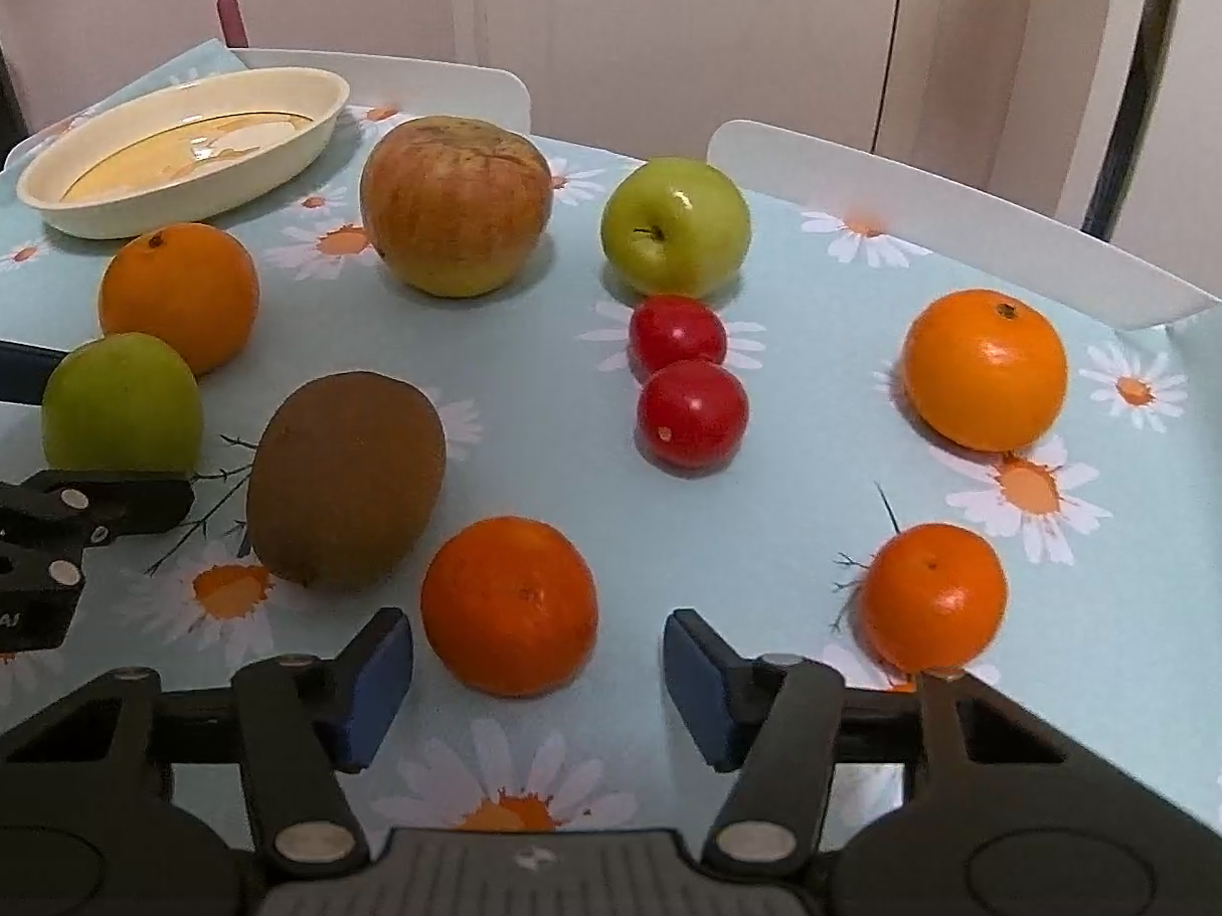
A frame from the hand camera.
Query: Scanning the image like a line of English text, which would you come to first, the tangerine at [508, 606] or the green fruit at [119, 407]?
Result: the green fruit
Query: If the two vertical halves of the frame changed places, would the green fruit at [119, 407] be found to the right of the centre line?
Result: yes
